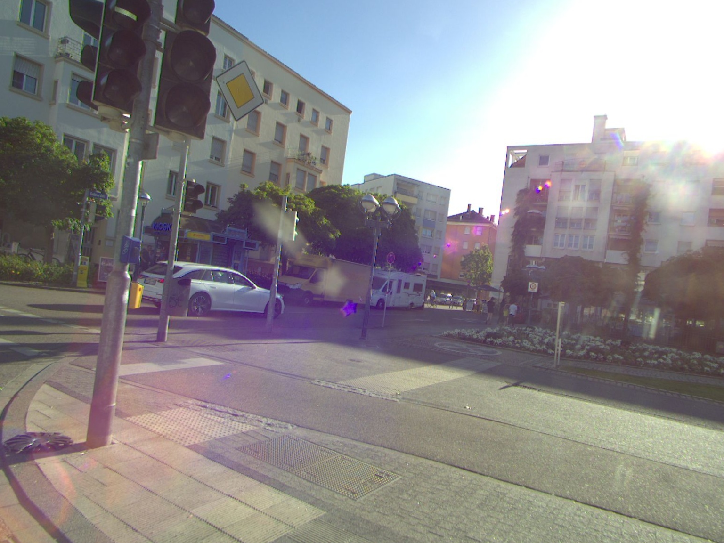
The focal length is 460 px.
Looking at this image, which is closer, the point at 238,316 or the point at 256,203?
the point at 238,316

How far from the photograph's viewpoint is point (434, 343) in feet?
45.0

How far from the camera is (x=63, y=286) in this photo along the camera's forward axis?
1766cm

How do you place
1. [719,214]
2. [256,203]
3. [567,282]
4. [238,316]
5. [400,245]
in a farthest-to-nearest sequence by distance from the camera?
[719,214], [400,245], [567,282], [256,203], [238,316]

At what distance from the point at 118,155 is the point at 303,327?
19.8m

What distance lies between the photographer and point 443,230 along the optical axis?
78736 mm

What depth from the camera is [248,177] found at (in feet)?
123

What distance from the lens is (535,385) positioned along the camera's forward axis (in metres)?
8.94

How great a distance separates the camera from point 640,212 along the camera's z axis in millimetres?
44583

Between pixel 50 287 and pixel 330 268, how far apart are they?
12.8 metres

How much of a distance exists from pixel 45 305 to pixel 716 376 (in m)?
18.3

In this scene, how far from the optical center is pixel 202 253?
23.0m

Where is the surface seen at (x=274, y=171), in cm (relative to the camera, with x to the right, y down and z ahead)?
(-737, -819, 4032)

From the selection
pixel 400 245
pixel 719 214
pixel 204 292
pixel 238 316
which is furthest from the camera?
pixel 719 214

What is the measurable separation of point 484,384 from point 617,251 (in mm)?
43979

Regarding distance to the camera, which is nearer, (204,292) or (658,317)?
(204,292)

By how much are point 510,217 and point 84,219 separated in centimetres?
4416

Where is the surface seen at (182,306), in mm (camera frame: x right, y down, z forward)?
(-3187, 602, 8452)

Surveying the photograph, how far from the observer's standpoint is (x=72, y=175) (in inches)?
703

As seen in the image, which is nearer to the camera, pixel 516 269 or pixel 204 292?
pixel 204 292

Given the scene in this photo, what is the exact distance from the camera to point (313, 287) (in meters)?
25.0

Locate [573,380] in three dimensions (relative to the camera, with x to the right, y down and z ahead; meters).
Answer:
(4.69, 2.32, 9.99)

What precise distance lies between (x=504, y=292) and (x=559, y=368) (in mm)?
42401
